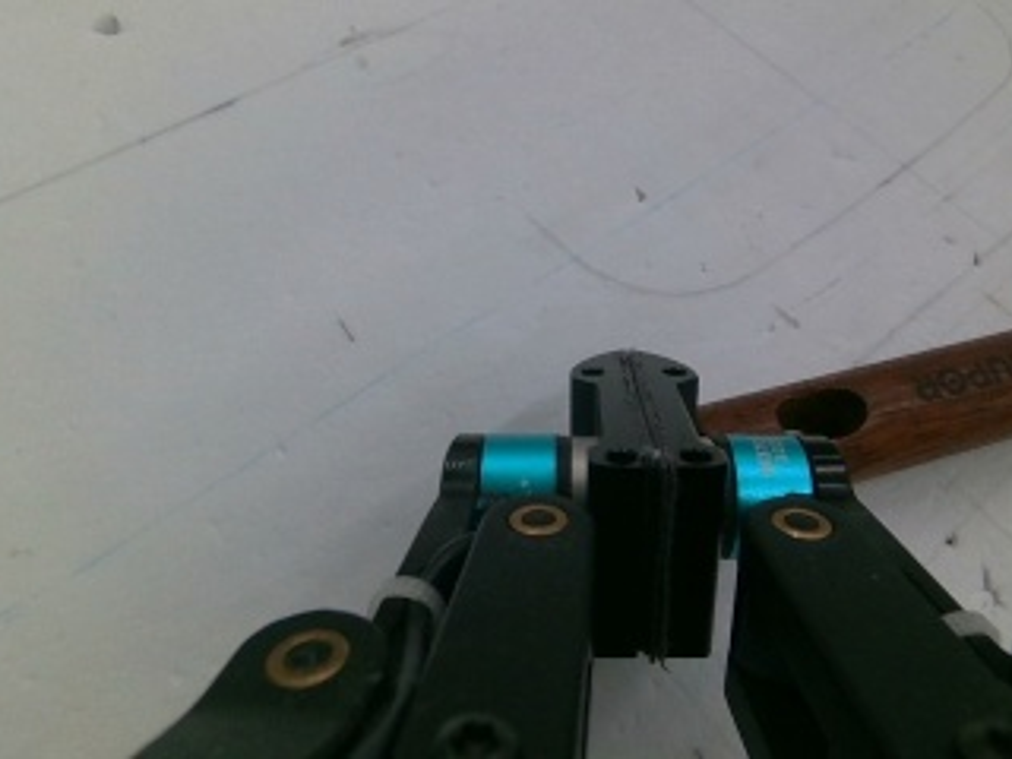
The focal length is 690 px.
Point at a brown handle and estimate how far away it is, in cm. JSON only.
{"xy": [921, 406], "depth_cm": 10.1}
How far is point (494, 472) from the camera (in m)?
0.075
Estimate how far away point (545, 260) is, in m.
0.132
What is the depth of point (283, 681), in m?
0.050
